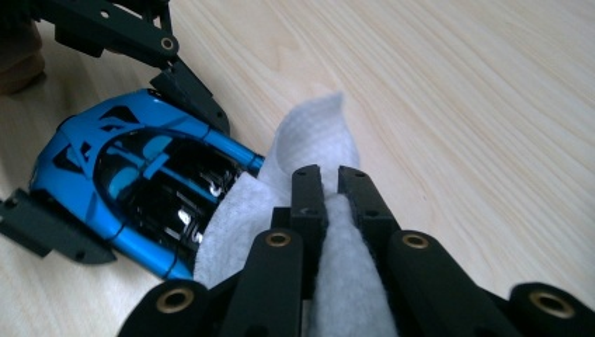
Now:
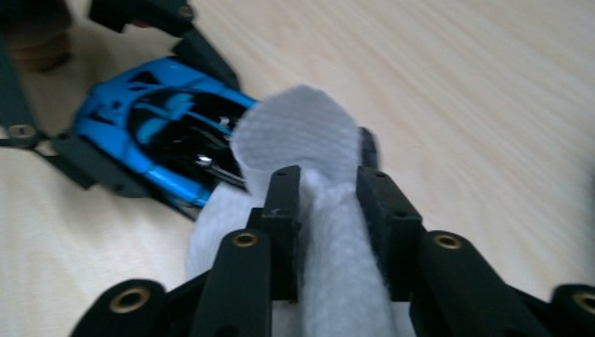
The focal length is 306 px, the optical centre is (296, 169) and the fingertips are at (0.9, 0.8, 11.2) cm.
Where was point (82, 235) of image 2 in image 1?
[45, 303]
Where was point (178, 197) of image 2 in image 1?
[150, 269]
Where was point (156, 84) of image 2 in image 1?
[133, 123]
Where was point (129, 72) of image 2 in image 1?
[105, 104]
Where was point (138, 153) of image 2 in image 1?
[106, 212]
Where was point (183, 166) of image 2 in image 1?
[158, 230]
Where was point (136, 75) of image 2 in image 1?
[111, 110]
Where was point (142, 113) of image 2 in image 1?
[114, 160]
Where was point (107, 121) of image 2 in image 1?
[74, 167]
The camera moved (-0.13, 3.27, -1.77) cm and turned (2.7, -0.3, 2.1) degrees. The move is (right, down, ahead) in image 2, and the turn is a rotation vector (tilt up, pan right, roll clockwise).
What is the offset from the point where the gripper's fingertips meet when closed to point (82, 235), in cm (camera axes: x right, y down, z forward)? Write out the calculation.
Match in image 1: (45, 303)
Lens distortion: small
With the camera's turn undone = (45, 303) rotated by (-2.7, 0.3, -2.1) degrees = (47, 329)
Parallax in y = 329 - 235 = 94 px
Pixels from centre = 329 - 169 = 160 px
Depth = (focal length * move down - pixels from centre * move ahead) / parallax = (306 * 3.27 - 160 * (-1.77)) / 94 = (1000.62 - (-283.2)) / 94 = 1283.82 / 94 = 13.7 cm
Right of the camera = (x - centre x) * depth / focal length = (82 - 296) * 13.7 / 306 = -9.6 cm
Down from the camera = (y - centre y) * depth / focal length = (235 - 169) * 13.7 / 306 = 3.0 cm
Offset = (right, down, depth) - fingertips = (-9.6, 3.0, 13.7) - (0.9, 0.8, 11.2) = (-10.5, 2.2, 2.5) cm
Would the fingertips close on that exact spot? no
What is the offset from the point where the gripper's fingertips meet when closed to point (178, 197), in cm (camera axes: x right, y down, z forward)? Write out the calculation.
Match in image 1: (150, 269)
Lens distortion: small
With the camera's turn undone = (150, 269) rotated by (-2.7, 0.3, -2.1) degrees = (154, 290)
Parallax in y = 290 - 197 = 93 px
Pixels from centre = 290 - 169 = 121 px
Depth = (focal length * move down - pixels from centre * move ahead) / parallax = (306 * 3.27 - 121 * (-1.77)) / 93 = (1000.62 - (-214.17)) / 93 = 1214.79 / 93 = 13.1 cm
Right of the camera = (x - centre x) * depth / focal length = (178 - 296) * 13.1 / 306 = -5.1 cm
Down from the camera = (y - centre y) * depth / focal length = (197 - 169) * 13.1 / 306 = 1.2 cm
Offset = (right, down, depth) - fingertips = (-5.1, 1.2, 13.1) - (0.9, 0.8, 11.2) = (-6.0, 0.4, 1.9) cm
Would the fingertips close on that exact spot? no
